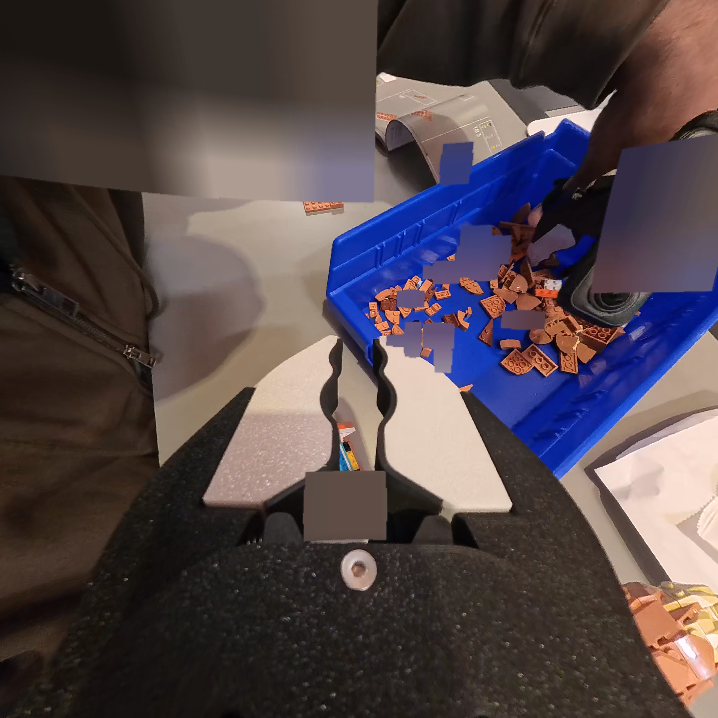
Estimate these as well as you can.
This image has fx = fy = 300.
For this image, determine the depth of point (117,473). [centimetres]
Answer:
Roughly 22.5 centimetres.
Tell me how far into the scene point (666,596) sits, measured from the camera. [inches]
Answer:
Roughly 6.4 inches.
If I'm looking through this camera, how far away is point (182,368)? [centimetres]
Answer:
Roughly 29.2 centimetres.
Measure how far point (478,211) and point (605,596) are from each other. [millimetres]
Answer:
Roughly 343 millimetres.
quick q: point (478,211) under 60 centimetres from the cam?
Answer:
Yes.
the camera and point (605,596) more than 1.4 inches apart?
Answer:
Yes.
